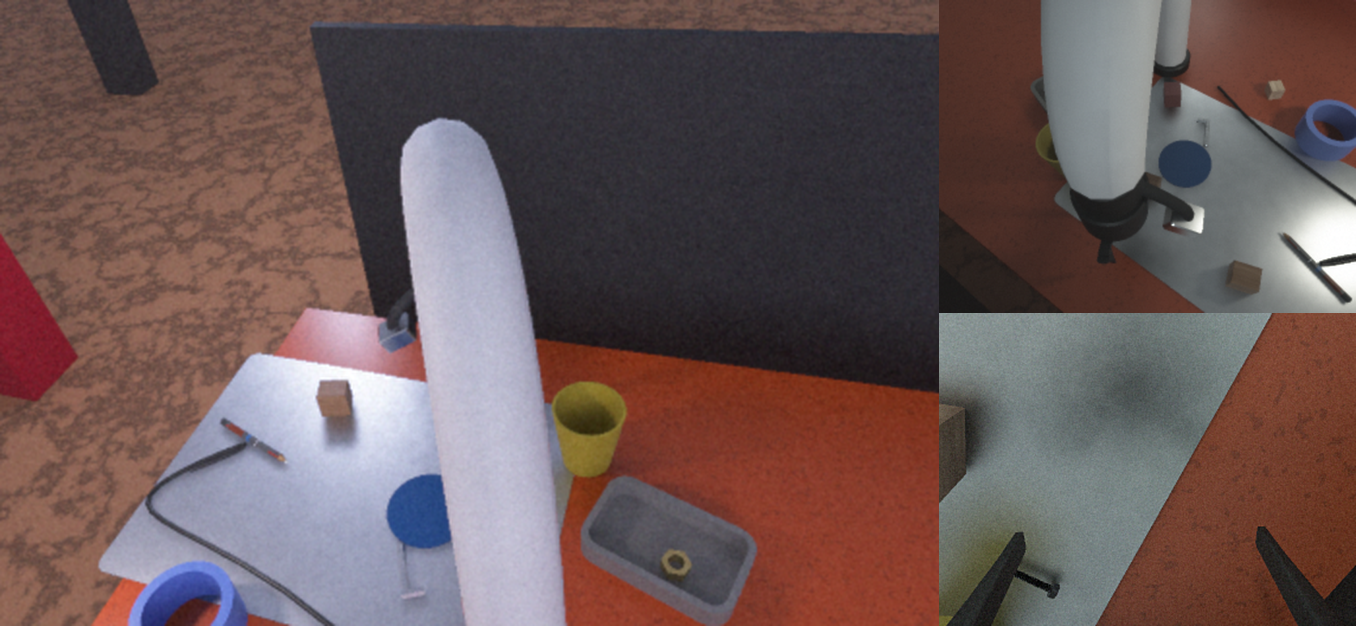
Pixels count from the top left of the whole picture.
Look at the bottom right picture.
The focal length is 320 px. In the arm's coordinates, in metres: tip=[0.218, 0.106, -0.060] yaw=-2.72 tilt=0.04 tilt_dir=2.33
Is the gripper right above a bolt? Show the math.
Bolt: at (1040, 583)
Where the gripper would land: (1138, 485)
Gap right in the picture ≈ -0.052 m
Gap up in the picture ≈ -0.055 m
Picture right, in the arm's axes = (cos(yaw), sin(yaw)) = (cos(-2.72), sin(-2.72)) = (-0.912, -0.409)
Picture up, in the arm's axes = (-sin(yaw), cos(yaw)) = (0.409, -0.912)
Move = gap right × picture right + gap up × picture up = -0.052 × (-0.912, -0.409) + (-0.055) × (0.409, -0.912) = (0.025, 0.071) m
New position = tip + move = (0.218, 0.106) + (0.025, 0.071) = (0.243, 0.177) m
Length of the move = √(0.025² + 0.071²) = 0.075 m
Lined up (within 0.02 m)? 0.075 ≥ 0.02, so no
